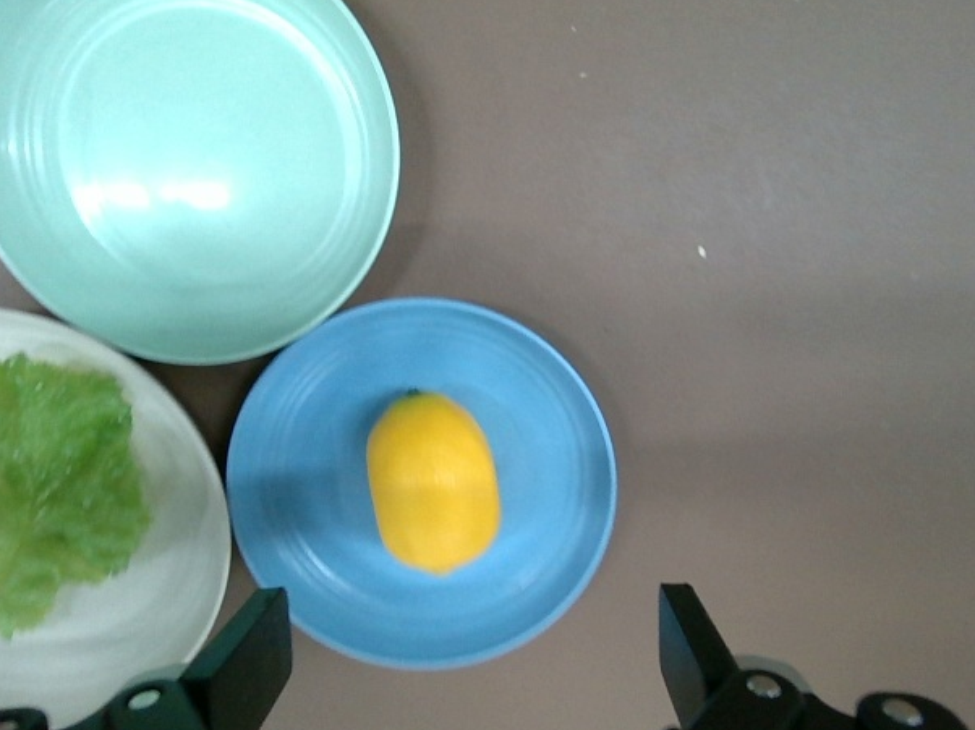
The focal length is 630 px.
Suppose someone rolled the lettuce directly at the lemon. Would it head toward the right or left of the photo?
right
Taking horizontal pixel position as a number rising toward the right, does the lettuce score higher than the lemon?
no
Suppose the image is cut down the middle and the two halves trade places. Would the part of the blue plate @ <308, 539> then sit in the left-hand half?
no
